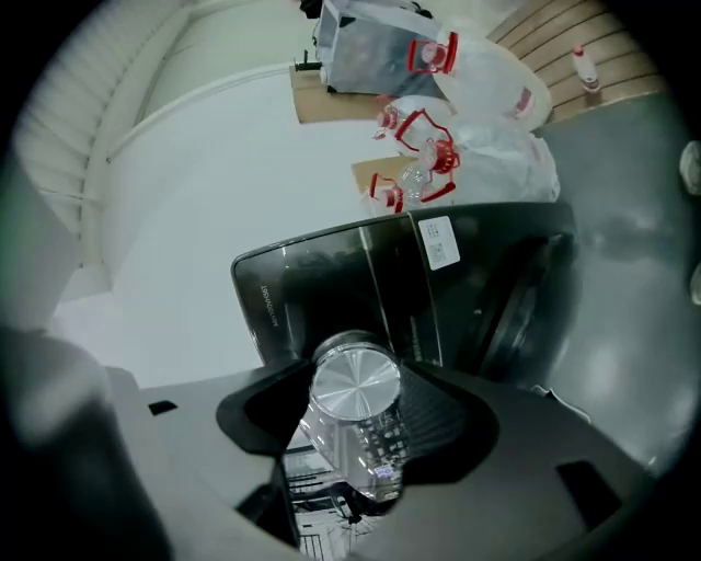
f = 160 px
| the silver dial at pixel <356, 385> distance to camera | 9 centimetres |
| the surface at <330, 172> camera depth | 79 centimetres |
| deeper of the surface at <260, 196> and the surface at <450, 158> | the surface at <260, 196> |
